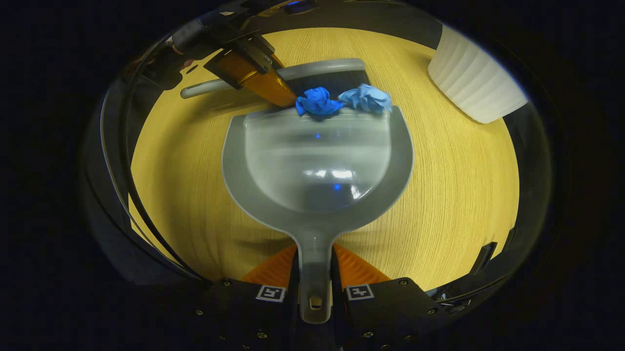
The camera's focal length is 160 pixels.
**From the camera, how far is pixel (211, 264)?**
It's about 16.7 cm away.

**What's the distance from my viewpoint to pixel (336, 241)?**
Somewhere near 15.7 cm.

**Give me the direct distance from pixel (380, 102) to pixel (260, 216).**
roughly 18.4 cm

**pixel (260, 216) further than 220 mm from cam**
no

